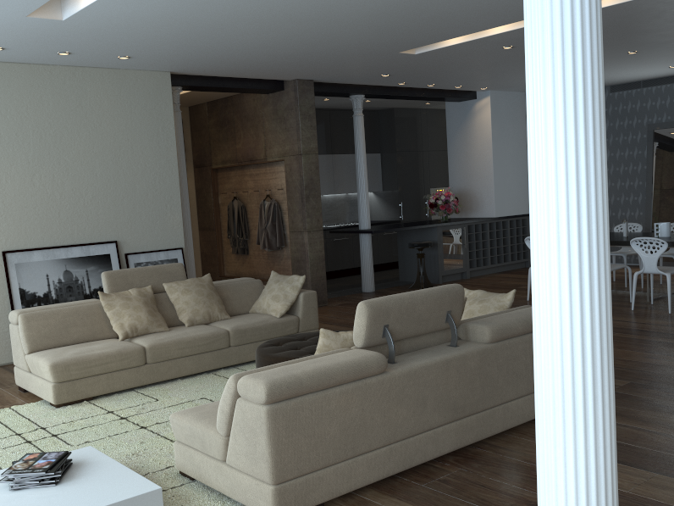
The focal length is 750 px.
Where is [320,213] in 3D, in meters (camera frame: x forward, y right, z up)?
(10.05, -0.22, 0.53)

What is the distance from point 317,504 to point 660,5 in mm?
5480

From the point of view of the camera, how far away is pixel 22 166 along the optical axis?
7.66 m

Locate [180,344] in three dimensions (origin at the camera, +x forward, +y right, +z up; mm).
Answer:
(6358, -1318, -773)

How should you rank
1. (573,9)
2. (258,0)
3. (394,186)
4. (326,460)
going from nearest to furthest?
1. (573,9)
2. (326,460)
3. (258,0)
4. (394,186)

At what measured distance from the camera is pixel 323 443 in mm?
3582

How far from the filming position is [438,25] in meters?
6.96

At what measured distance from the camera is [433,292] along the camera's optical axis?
4.27 meters

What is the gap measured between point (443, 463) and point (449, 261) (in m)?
7.76

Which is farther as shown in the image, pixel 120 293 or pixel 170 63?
pixel 170 63

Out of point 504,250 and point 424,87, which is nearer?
point 424,87

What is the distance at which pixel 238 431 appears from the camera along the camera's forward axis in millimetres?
3590

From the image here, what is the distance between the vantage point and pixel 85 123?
317 inches

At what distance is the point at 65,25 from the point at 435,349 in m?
4.11

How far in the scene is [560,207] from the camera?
62.3 inches

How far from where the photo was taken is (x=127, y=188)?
27.4ft

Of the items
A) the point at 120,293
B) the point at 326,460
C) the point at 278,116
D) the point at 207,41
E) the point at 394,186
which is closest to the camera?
the point at 326,460

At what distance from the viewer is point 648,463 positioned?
3.93 metres

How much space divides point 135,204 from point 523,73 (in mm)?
5597

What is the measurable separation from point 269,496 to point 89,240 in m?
5.37

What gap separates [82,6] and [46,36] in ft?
3.34

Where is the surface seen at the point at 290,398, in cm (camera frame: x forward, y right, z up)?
(349, -21, -68)

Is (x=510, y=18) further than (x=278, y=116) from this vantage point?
No
